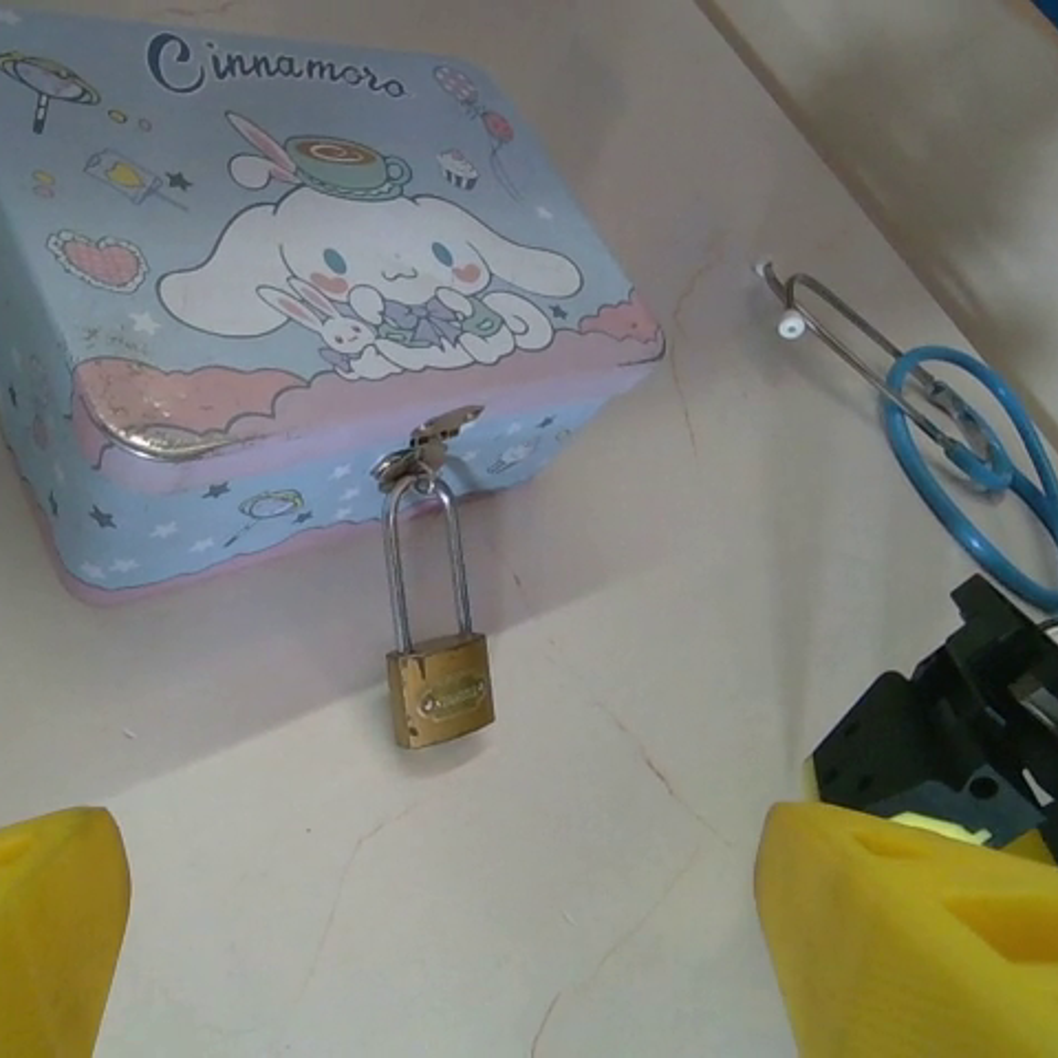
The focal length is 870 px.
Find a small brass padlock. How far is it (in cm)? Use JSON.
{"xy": [437, 677], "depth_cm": 23.4}
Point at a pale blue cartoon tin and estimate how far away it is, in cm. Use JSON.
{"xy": [236, 258], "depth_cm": 19.9}
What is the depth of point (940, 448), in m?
0.464
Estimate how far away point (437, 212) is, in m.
0.242
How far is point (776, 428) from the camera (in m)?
0.405
